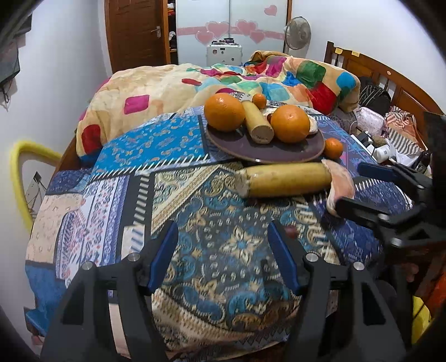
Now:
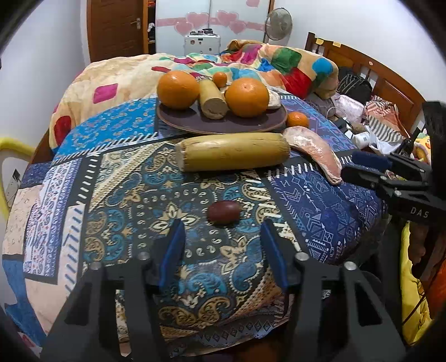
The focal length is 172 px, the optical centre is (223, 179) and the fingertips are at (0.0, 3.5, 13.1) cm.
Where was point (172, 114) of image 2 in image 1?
[223, 138]
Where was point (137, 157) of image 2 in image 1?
[194, 180]
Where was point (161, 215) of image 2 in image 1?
[229, 238]
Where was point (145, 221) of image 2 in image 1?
[214, 243]
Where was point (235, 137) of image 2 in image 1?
[290, 169]
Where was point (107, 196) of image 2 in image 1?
[169, 218]
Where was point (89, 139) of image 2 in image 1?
[133, 156]
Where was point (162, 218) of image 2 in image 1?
[230, 240]
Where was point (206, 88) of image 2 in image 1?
[253, 113]
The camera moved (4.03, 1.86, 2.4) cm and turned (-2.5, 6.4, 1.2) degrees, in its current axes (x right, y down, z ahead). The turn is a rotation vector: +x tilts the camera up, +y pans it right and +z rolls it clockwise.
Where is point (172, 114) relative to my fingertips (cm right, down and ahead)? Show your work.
Same point in image 1: (223, 138)
Lens distortion: too large to triangulate
Depth by eye ≈ 22.7 cm
Right of the camera ≈ -7.4 cm
Down from the camera ≈ -9.3 cm
From the fingertips = (right, down, depth) − fingertips = (-7.4, -9.3, 22.7) − (0.0, 3.5, 13.1) = (-7.4, -12.8, 9.6) cm
Is that point where the fingertips would close? no
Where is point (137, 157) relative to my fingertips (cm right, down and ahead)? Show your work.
Same point in image 1: (194, 180)
Lens distortion: too large to triangulate
Depth by eye ≈ 18.0 cm
Right of the camera ≈ -10.0 cm
Down from the camera ≈ -2.5 cm
From the fingertips = (right, down, depth) − fingertips = (-10.0, -2.5, 18.0) − (0.0, 3.5, 13.1) = (-10.0, -6.0, 4.9) cm
Is that point where the fingertips would close? no
